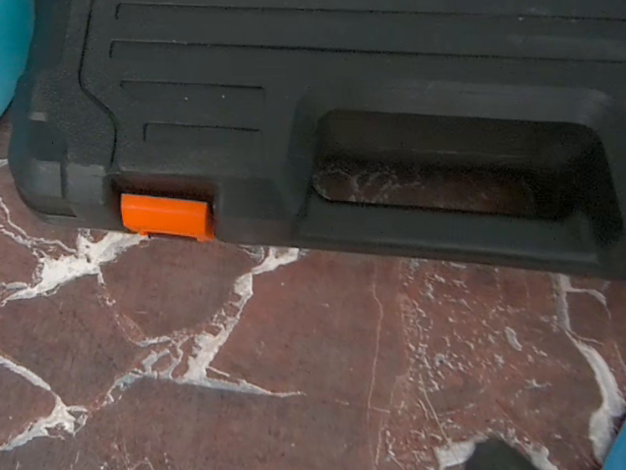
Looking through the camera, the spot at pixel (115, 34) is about 22.1 centimeters away.
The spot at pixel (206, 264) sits 28.7 centimeters from the camera.
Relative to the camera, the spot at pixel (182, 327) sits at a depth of 28.0 centimeters.
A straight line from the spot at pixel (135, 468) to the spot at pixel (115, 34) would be 18.5 centimeters long.
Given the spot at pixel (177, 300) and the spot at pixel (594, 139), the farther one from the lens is the spot at pixel (177, 300).
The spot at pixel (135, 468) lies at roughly 26.7 centimeters from the camera.
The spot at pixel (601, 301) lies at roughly 30.2 centimeters from the camera.
